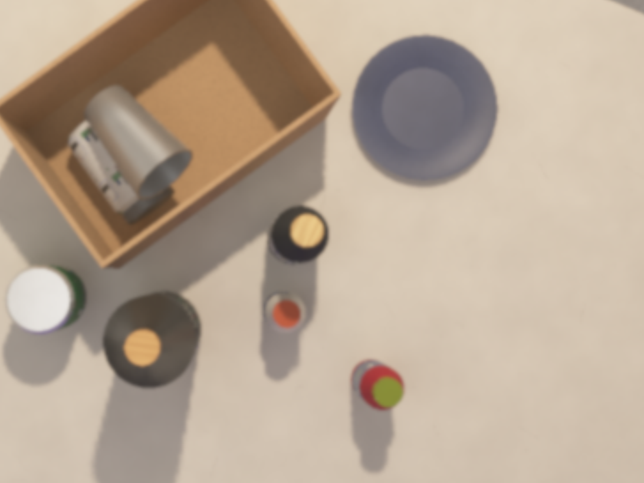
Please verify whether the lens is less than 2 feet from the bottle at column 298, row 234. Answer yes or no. No
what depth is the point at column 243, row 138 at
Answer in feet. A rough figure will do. 4
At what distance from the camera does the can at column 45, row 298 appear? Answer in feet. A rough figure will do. 4
